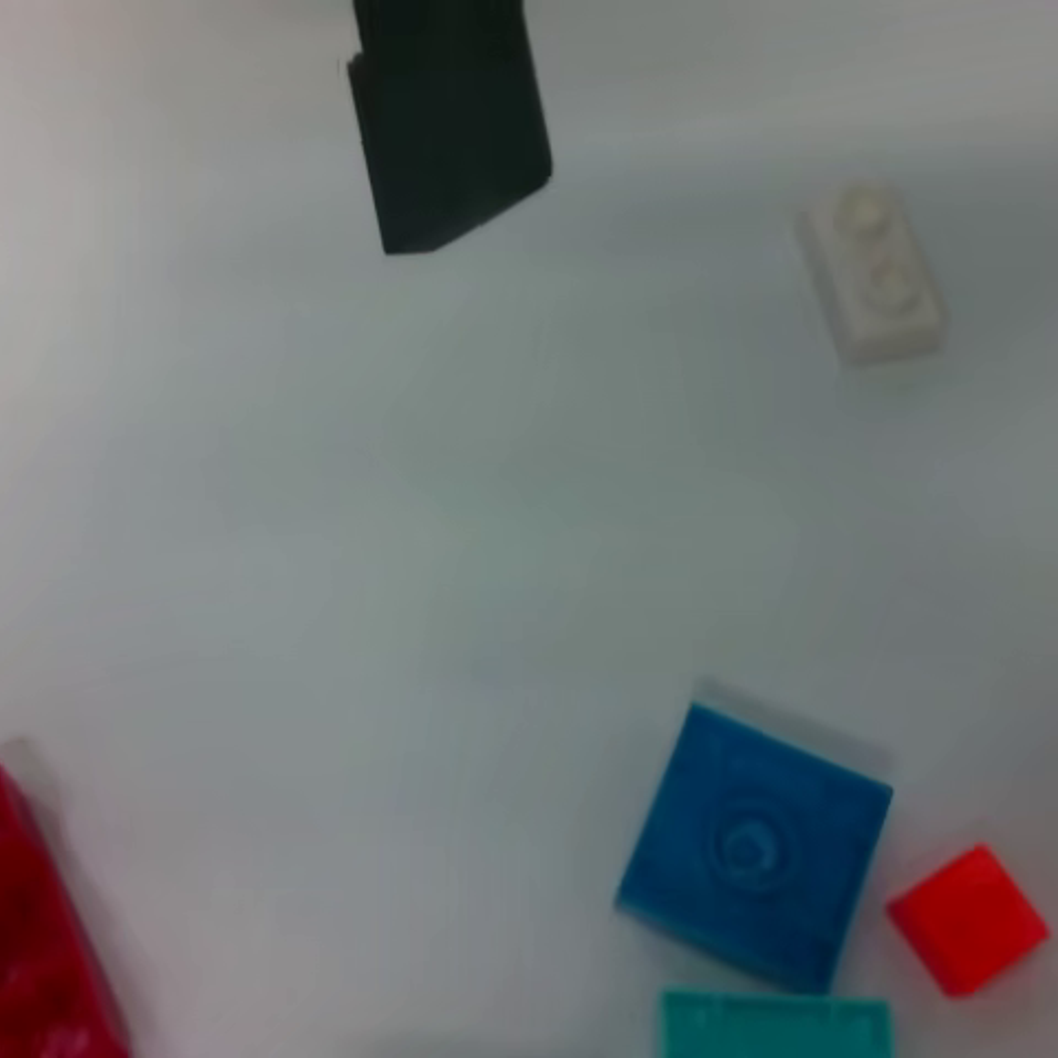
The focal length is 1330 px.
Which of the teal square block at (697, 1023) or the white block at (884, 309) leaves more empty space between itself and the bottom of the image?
The white block.

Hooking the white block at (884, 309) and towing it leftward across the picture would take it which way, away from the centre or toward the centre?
Toward the centre.

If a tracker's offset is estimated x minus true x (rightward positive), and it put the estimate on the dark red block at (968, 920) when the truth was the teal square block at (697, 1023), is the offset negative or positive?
Positive.

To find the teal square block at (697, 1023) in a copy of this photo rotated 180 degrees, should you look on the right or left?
Left.

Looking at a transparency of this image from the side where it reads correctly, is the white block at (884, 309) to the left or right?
Right.

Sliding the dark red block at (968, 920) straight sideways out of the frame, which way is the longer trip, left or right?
Left.

